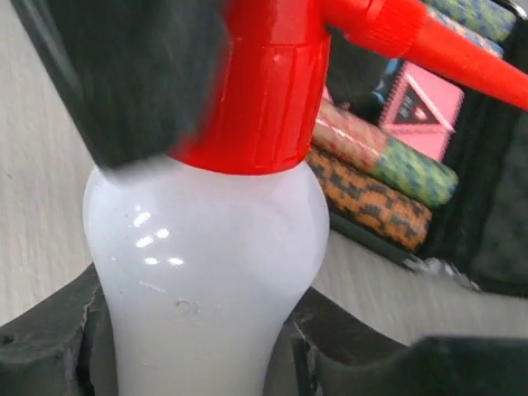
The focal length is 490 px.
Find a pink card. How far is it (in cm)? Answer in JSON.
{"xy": [418, 118], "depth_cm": 45.2}
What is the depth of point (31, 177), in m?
0.399
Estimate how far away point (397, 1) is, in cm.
7.9
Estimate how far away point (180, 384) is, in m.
0.097
